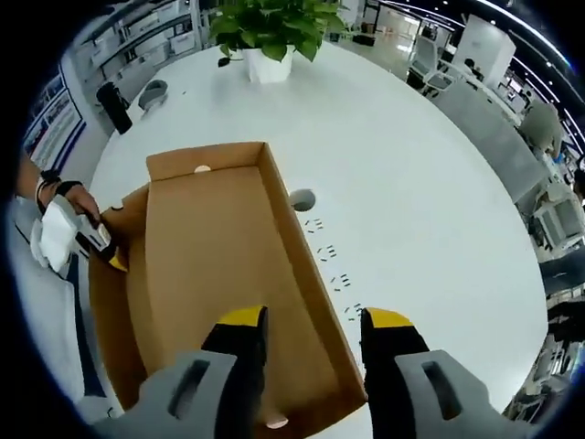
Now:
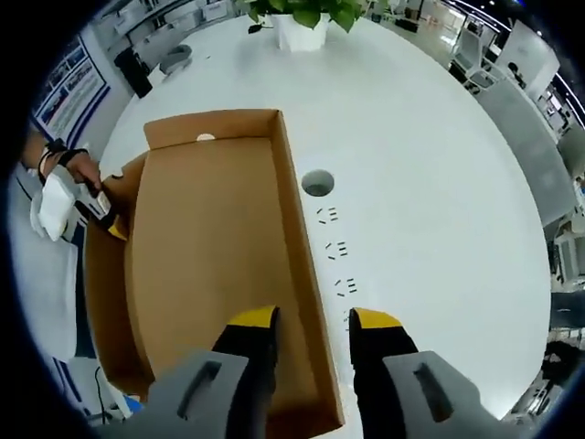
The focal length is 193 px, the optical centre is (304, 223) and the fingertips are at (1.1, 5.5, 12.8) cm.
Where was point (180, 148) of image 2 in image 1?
[179, 179]
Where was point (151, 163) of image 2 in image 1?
[154, 193]
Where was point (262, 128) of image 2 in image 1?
[252, 158]
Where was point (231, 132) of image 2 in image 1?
[224, 163]
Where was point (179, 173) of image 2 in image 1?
[183, 201]
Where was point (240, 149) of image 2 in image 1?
[234, 178]
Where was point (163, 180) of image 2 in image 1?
[169, 208]
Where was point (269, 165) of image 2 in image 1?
[261, 190]
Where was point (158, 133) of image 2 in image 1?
[159, 166]
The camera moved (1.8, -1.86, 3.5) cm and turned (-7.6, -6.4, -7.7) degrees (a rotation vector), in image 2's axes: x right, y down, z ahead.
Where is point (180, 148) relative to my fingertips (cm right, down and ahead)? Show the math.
Same point in image 1: (179, 179)
Lens distortion: too large to triangulate
Depth by eye ≈ 17.3 cm
Right of the camera ≈ -14.0 cm
Down from the camera ≈ -8.5 cm
Offset = (right, down, depth) − fingertips = (-14.0, -8.5, 17.3) − (1.1, 5.5, 12.8) = (-15.1, -14.0, 4.5) cm
If I closed now, would that point be between the fingertips? no
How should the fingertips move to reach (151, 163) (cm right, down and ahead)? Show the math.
Same point in image 1: (154, 193)
Lens distortion: too large to triangulate
Depth by eye ≈ 15.8 cm
Right of the camera ≈ -17.2 cm
Down from the camera ≈ -6.8 cm
Offset = (right, down, depth) − fingertips = (-17.2, -6.8, 15.8) − (1.1, 5.5, 12.8) = (-18.3, -12.3, 3.0) cm
If I closed now, would that point be between the fingertips? no
